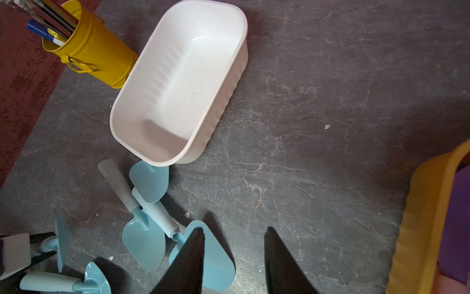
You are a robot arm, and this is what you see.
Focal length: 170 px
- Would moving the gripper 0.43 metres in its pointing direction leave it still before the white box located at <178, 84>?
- no
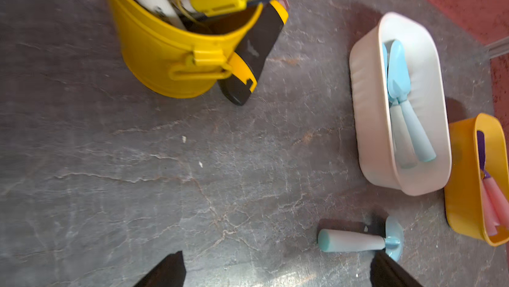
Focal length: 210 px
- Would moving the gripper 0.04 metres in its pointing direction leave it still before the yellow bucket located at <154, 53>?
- yes
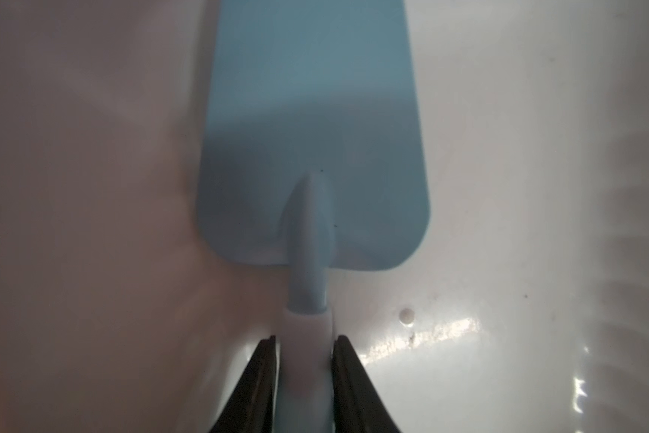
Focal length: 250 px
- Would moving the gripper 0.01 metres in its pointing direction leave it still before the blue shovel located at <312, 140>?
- yes
